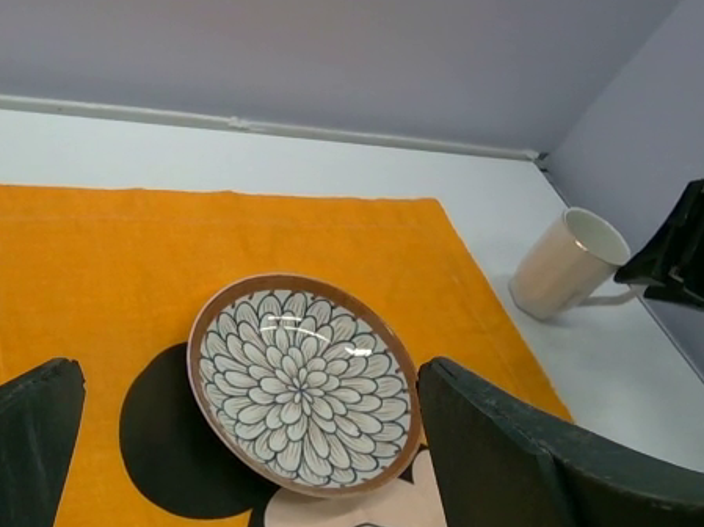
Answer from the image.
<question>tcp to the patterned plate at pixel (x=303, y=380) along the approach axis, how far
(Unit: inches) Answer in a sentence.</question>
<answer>The forward offset of the patterned plate at pixel (x=303, y=380) from the gripper's fingertips along the approach axis is 7.6 in.</answer>
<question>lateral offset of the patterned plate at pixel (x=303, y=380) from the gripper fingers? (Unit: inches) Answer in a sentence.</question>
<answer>The off-center distance of the patterned plate at pixel (x=303, y=380) from the gripper centerline is 1.2 in to the right.</answer>
